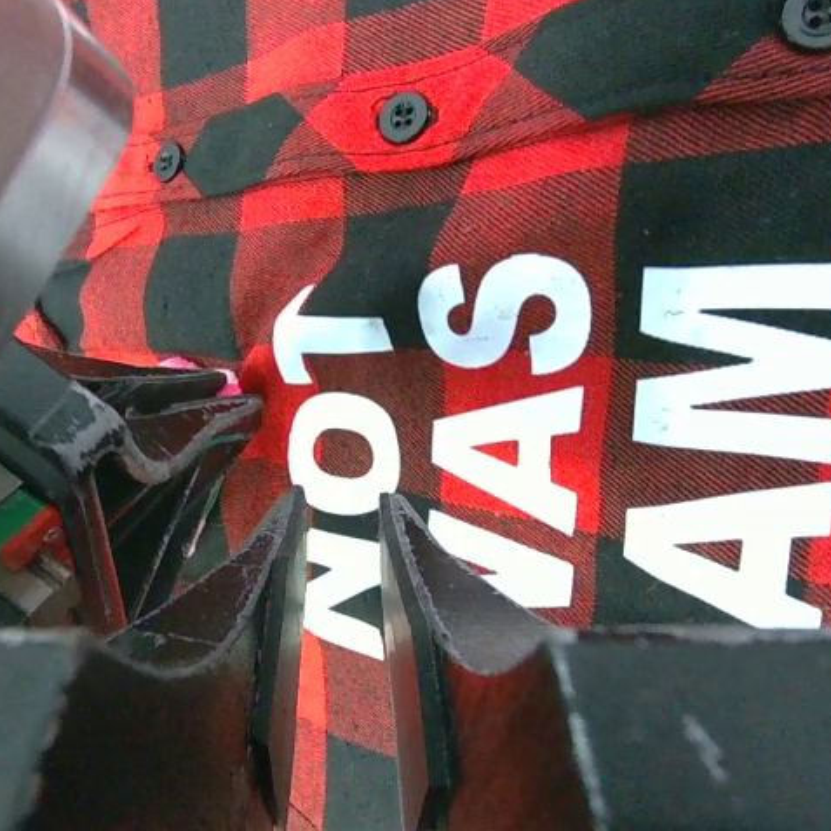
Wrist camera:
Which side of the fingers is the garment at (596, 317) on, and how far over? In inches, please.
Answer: The off-center distance of the garment at (596, 317) from the gripper centerline is 2.1 inches to the right.
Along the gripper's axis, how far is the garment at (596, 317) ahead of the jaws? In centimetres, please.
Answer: The approach depth from the fingertips to the garment at (596, 317) is about 2.5 centimetres.
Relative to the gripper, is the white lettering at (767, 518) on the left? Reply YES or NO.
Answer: NO
